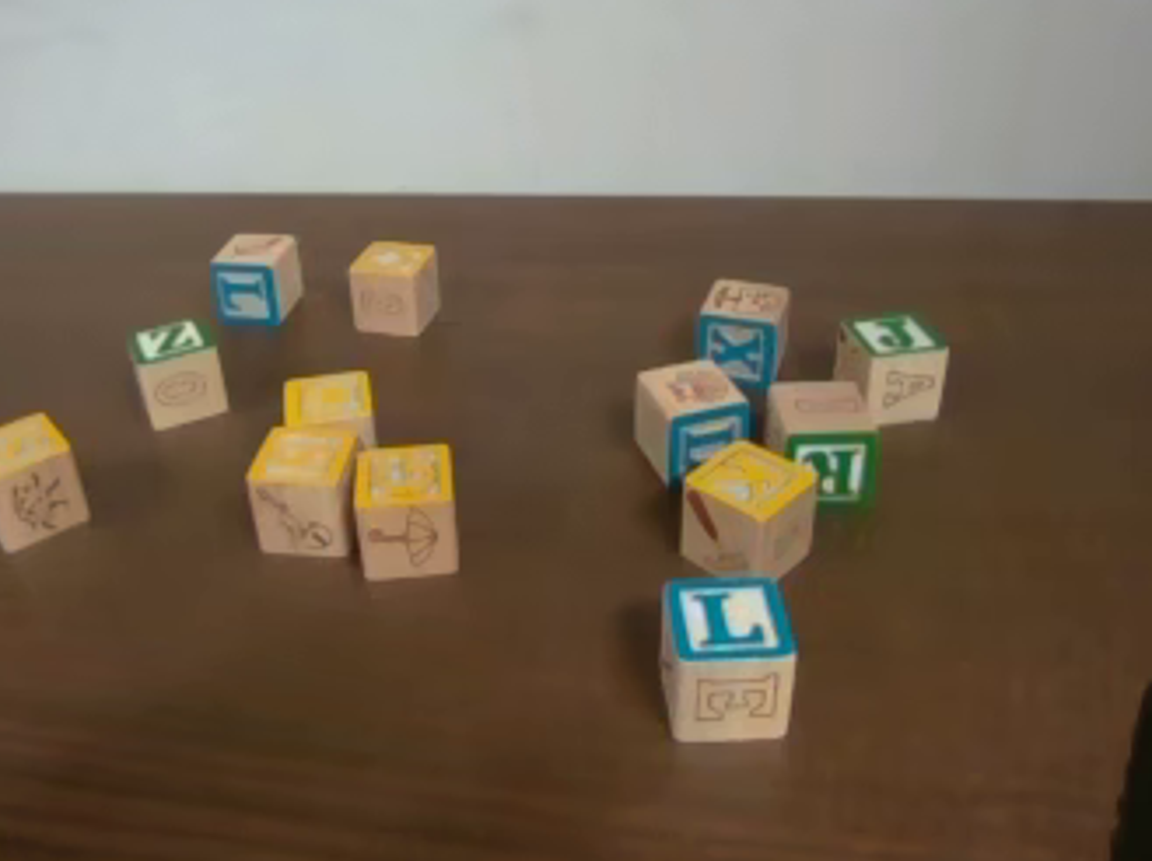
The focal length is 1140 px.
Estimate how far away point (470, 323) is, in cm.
50.9
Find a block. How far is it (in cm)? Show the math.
Pixel: (726, 631)
Opposite edges: (730, 579), (730, 740)
Size in the image = 740 − 579 = 161 px
Physical size ≈ 4.2 cm
Depth = focal length × physical size / size in the image = 1140 × 4.2 / 161 = 29.7 cm
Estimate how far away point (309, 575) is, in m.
0.369
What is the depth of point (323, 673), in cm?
33.2
